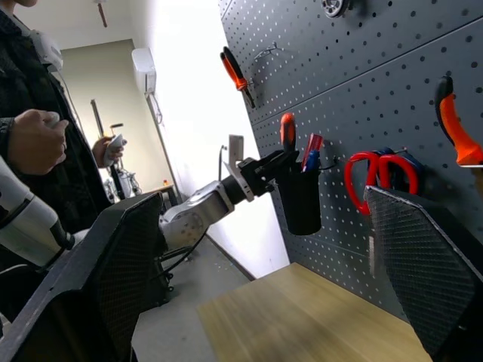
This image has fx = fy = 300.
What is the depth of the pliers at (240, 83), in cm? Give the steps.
Actual size ≈ 15.4 cm
Edge pixels: (223, 49), (253, 108)
Apparent size = √((253 − 223)² + (108 − 49)²) = 66 px
Distance from the camera = focal length × actual size / apparent size = 300 × 15.4 / 66 = 70.0 cm
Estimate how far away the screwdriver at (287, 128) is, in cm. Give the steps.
Actual size ≈ 6.3 cm
Edge pixels: (287, 112), (287, 151)
Apparent size = 151 − 112 = 39 px
Distance from the camera = focal length × actual size / apparent size = 300 × 6.3 / 39 = 48.5 cm
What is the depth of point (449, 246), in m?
0.065
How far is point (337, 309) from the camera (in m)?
0.554
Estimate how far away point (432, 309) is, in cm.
7.1
